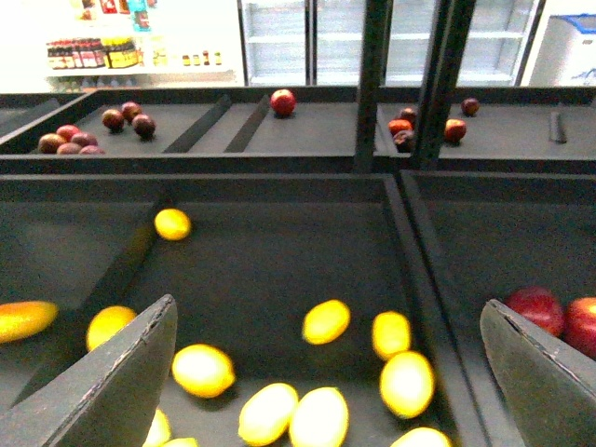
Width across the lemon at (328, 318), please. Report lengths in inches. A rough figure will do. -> That'd be about 2 inches.
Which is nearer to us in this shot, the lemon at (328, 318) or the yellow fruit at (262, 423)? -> Should be the yellow fruit.
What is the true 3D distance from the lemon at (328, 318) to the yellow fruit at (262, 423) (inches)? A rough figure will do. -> I get 7 inches.
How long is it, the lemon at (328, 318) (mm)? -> Best guess, 86 millimetres.
